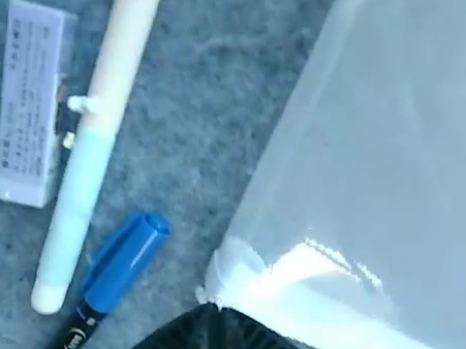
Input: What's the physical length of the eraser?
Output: 6.0 cm.
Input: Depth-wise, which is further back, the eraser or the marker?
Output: The marker.
